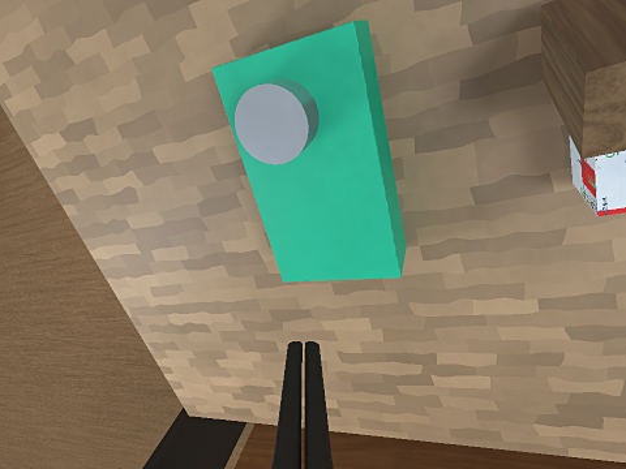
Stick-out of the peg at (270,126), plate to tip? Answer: Roughly 0.02 meters.
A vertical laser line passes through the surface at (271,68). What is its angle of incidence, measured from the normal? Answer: Roughly 0°.
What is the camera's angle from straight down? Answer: Roughly 34°.
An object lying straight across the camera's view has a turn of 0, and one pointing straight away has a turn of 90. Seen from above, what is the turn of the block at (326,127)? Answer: Roughly 75°.
